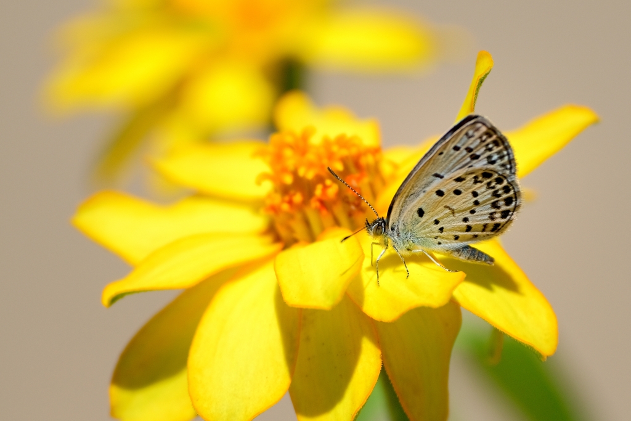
Euclidean distance the flower disc florets at x=317, y=185 to the butterfly at x=451, y=198:
12 millimetres
the yellow petal at x=158, y=221 depth from viewpoint:
82 millimetres
the flower disc florets at x=317, y=185 z-depth:
77 millimetres
the butterfly depth estimate:
70 millimetres
the point at x=328, y=330 z distance from camera:
69 millimetres
the point at x=470, y=349 depth (from camera):
79 millimetres
line length the yellow petal at x=158, y=221 to the point at x=443, y=198:
26 millimetres
depth of the point at x=443, y=198:
70 millimetres
